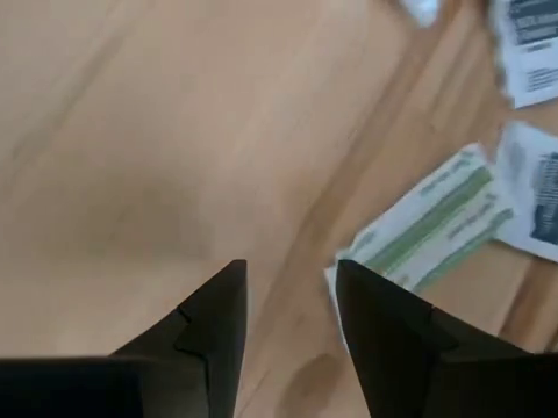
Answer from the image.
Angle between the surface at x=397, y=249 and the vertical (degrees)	88°
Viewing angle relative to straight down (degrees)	21°
